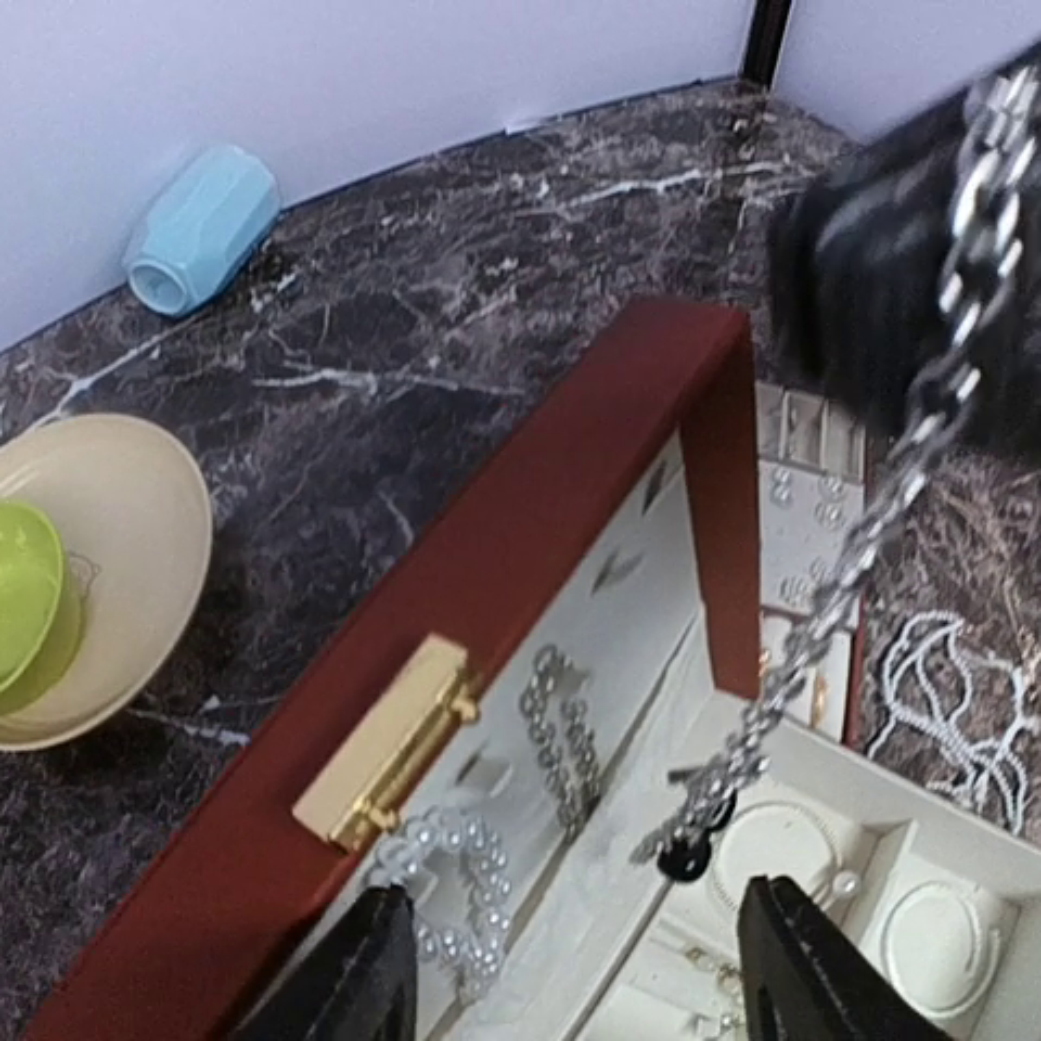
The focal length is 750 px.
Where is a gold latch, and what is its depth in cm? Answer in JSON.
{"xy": [356, 792], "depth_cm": 9.0}
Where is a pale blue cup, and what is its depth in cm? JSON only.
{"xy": [217, 211], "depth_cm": 42.4}
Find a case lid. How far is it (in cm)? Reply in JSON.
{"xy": [237, 888], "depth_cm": 8.6}
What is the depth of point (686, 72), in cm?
73.0
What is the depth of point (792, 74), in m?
0.77
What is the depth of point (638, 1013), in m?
0.25
